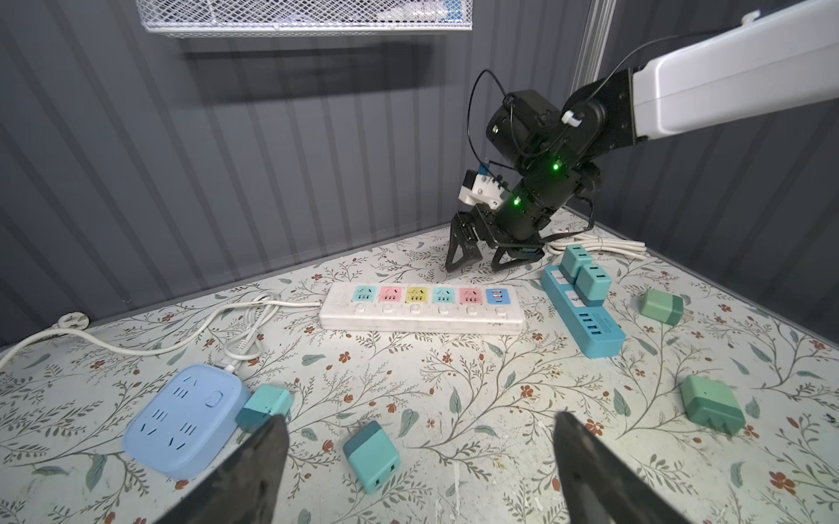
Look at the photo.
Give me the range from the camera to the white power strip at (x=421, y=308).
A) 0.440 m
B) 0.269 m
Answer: A) 0.440 m
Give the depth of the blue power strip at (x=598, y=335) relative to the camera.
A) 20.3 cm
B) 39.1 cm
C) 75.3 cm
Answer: B) 39.1 cm
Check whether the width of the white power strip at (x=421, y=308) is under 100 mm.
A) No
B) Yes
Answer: B) Yes
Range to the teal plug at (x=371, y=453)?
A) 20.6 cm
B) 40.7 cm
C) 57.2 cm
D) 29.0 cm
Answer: D) 29.0 cm
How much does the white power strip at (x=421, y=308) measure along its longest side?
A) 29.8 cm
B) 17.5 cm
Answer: A) 29.8 cm
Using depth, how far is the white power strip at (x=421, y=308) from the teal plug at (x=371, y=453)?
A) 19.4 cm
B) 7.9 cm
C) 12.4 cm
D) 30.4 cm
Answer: A) 19.4 cm
